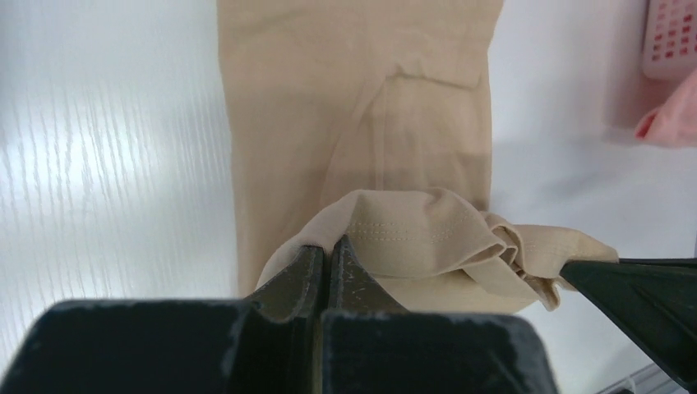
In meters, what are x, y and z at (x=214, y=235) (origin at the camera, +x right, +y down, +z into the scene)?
(-0.090, 0.025, 0.238)

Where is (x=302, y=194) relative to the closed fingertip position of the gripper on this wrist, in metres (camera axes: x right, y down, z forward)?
(-0.027, -0.021, 0.109)

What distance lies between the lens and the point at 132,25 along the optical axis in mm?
203

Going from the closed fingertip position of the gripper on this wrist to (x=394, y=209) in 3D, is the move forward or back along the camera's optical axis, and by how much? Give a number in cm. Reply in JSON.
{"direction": "forward", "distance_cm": 2.6}

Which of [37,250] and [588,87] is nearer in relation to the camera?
[37,250]

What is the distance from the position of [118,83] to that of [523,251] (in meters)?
0.255

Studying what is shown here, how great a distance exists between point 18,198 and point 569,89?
0.459m

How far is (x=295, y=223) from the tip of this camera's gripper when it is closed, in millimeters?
114

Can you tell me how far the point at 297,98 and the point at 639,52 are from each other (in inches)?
16.41

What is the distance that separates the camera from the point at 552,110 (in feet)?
1.173

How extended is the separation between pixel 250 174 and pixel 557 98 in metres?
0.316

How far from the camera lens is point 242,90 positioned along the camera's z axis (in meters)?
0.232

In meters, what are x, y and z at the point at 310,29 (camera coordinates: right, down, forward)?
(-0.026, -0.118, 0.245)

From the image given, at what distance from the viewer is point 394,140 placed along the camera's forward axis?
285mm

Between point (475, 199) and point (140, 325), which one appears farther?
point (475, 199)

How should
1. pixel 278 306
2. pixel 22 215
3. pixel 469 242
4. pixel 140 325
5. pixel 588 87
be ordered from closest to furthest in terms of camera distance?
pixel 140 325 < pixel 278 306 < pixel 469 242 < pixel 22 215 < pixel 588 87

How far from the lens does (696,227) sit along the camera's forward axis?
52.0 centimetres

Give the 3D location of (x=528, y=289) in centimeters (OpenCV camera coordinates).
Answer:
(10.9, 5.4, 21.2)

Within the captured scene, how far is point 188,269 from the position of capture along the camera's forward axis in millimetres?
234

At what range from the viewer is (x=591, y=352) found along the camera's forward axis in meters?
0.452

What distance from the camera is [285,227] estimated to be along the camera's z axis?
0.256 metres

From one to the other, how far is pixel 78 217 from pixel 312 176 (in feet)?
0.477

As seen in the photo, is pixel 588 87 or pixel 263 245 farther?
pixel 588 87

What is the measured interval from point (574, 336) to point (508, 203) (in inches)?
8.56

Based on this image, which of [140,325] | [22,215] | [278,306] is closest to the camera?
[140,325]

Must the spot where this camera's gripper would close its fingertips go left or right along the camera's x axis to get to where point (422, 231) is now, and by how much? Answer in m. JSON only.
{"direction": "right", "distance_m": 0.043}

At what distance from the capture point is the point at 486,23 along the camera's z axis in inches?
12.12
